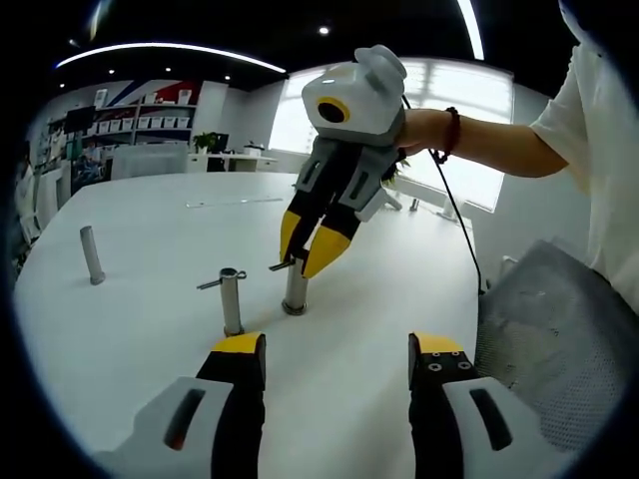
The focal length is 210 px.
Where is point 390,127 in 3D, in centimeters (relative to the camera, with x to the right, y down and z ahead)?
(4.4, -9.1, 14.3)

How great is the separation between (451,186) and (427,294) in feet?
7.685

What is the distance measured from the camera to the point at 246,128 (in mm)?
4474

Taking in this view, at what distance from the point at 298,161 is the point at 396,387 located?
3.780 meters

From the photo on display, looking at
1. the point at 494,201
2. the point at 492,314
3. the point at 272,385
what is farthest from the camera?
the point at 494,201

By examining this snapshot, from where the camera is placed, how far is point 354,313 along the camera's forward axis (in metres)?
0.222

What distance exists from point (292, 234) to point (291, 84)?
474.0 cm

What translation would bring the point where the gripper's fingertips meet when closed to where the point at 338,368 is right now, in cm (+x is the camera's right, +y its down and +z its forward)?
(0.1, 4.3, 3.5)

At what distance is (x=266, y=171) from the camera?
3177 millimetres

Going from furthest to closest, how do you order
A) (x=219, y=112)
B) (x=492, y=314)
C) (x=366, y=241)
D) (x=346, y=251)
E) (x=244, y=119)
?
(x=244, y=119) → (x=219, y=112) → (x=366, y=241) → (x=346, y=251) → (x=492, y=314)

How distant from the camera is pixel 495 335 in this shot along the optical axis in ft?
0.666

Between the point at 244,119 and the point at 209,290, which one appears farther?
the point at 244,119

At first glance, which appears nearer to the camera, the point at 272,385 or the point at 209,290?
the point at 272,385

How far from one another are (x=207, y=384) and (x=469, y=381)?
0.099 metres

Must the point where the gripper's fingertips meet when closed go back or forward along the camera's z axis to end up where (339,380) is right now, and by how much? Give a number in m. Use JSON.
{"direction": "forward", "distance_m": 0.024}

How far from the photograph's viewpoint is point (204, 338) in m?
0.139

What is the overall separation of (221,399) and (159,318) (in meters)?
0.149

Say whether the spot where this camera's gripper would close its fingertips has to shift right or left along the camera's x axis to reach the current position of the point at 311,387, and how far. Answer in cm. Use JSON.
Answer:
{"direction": "left", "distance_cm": 2.0}

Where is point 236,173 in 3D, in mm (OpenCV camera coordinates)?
(-527, -380, 1009)

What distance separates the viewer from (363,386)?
13.7 cm

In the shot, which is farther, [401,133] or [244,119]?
[244,119]

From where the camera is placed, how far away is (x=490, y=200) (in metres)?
1.874

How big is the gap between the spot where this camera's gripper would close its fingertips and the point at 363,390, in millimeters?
61

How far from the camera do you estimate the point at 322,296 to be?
238 mm

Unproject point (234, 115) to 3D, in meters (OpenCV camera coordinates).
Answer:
(-2.610, -3.359, 4.334)

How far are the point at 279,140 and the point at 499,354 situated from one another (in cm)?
449.2

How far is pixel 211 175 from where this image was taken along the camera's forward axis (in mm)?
839
